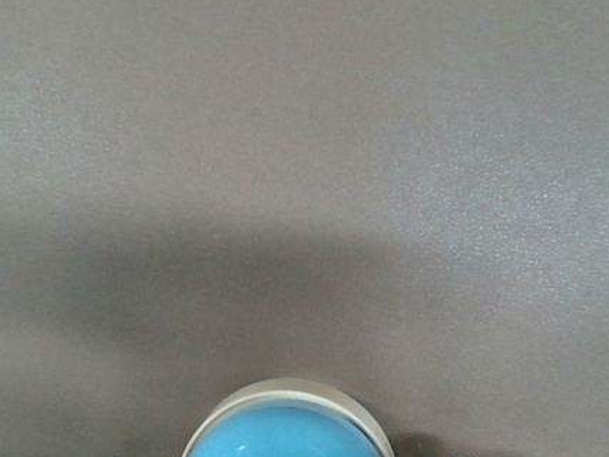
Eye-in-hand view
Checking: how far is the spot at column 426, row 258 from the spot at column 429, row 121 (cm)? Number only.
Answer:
3.9
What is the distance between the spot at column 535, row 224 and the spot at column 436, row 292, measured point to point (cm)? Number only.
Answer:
3.4
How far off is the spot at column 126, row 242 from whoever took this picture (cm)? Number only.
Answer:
16.8
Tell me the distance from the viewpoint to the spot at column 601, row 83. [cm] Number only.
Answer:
15.4
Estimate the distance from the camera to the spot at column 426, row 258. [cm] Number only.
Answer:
15.8
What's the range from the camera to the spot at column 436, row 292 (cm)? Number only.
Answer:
15.8
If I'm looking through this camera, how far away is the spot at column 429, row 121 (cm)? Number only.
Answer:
15.9
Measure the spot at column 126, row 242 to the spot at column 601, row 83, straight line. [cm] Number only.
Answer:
14.4
